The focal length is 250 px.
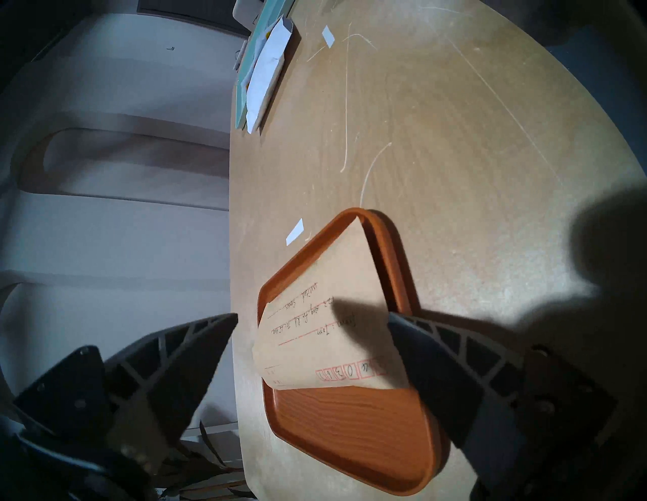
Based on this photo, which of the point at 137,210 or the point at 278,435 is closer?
the point at 278,435

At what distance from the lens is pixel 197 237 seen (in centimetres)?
148.0

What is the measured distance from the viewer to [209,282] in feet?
4.688

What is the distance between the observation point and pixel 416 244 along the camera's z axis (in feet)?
0.428

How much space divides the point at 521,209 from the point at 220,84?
284.7cm

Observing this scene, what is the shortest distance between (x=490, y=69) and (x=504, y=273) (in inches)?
3.69

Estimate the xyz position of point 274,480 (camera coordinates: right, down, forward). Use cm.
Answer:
(-5.9, 30.9, 27.8)

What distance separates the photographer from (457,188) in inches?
4.38

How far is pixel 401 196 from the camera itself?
14.1 cm

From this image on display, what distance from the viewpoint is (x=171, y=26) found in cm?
265.6

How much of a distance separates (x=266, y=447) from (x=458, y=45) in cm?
45.7

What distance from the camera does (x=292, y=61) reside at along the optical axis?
0.324m

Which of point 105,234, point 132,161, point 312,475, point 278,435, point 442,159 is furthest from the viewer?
point 132,161

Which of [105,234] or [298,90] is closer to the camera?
[298,90]

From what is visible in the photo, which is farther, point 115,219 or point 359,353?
point 115,219

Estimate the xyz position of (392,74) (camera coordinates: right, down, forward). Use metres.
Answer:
(0.050, -0.118, 0.152)

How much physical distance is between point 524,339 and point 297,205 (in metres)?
0.227

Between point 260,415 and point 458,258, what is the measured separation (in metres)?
0.356

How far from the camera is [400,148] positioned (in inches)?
5.67

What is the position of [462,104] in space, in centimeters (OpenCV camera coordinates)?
(7.0, -7.1, 10.9)

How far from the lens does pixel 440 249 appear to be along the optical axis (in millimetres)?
118

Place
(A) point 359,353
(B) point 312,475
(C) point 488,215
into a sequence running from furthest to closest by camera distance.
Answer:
(B) point 312,475 > (A) point 359,353 > (C) point 488,215

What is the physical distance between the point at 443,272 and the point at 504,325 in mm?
36
